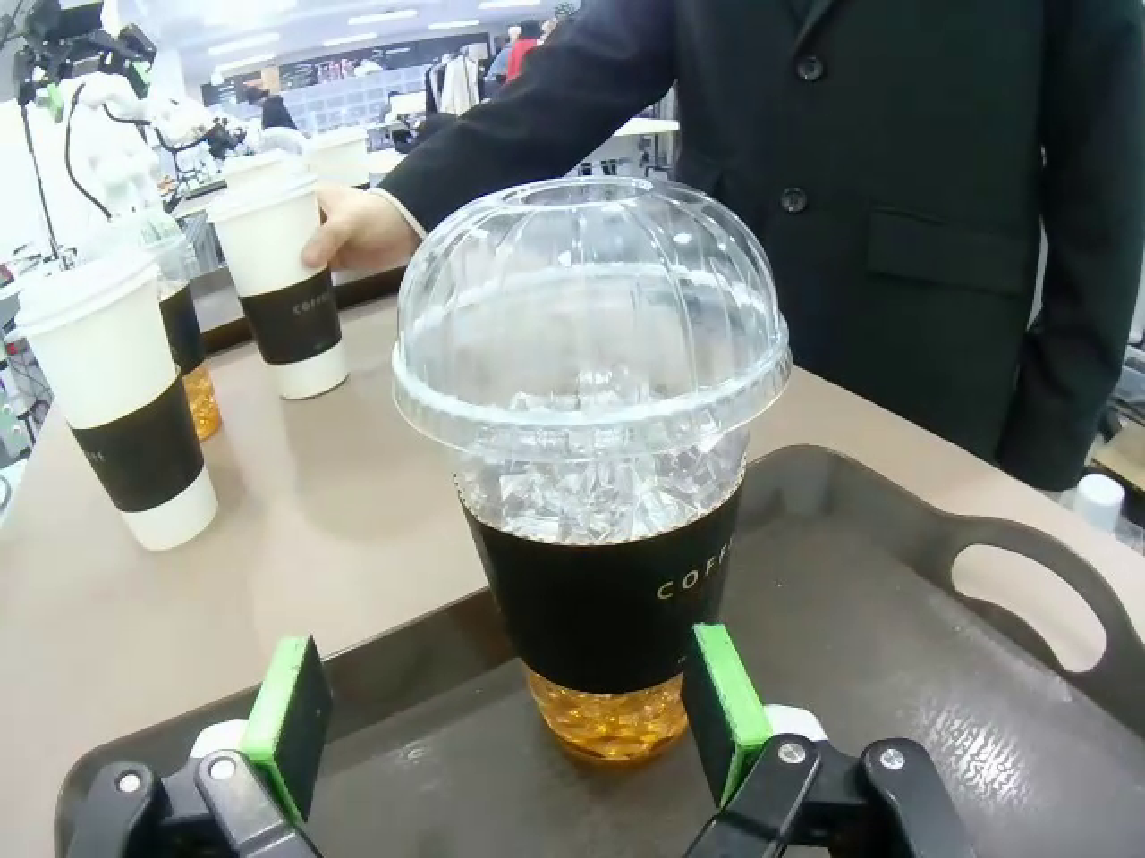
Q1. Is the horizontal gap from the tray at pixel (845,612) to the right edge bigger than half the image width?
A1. No

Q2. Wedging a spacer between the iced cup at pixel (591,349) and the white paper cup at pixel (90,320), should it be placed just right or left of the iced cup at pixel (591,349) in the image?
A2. Left

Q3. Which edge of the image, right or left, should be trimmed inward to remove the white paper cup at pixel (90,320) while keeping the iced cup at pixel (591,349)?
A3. Left

